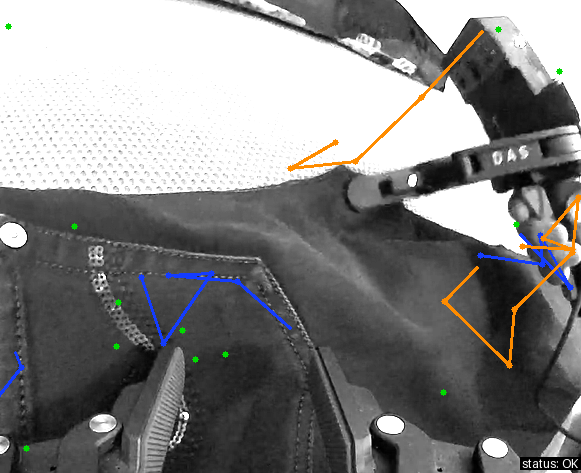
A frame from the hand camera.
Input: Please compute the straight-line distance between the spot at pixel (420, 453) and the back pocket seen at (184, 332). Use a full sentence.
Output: The direct distance between the spot at pixel (420, 453) and the back pocket seen at (184, 332) works out to 88 millimetres.
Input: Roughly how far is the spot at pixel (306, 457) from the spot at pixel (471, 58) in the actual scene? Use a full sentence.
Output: The vector from the spot at pixel (306, 457) to the spot at pixel (471, 58) has a length of 248 millimetres.
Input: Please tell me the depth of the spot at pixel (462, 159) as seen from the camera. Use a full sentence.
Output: Along the camera's viewing axis, the spot at pixel (462, 159) is 189 millimetres out.
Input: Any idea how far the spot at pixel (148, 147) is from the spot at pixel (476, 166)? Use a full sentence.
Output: Measured in 3D, the distance from the spot at pixel (148, 147) to the spot at pixel (476, 166) is 185 millimetres.
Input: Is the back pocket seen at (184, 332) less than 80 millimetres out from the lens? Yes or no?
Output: No.
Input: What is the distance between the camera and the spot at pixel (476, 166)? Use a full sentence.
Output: The camera sees the spot at pixel (476, 166) at a depth of 189 millimetres.
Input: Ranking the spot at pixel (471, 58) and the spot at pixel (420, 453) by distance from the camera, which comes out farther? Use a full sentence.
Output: Comparing the spot at pixel (471, 58) with the spot at pixel (420, 453), the object at greater depth is the spot at pixel (471, 58).
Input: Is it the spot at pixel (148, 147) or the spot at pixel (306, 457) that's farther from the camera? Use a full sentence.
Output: As for the spot at pixel (148, 147) and the spot at pixel (306, 457), the farther away is the spot at pixel (148, 147).
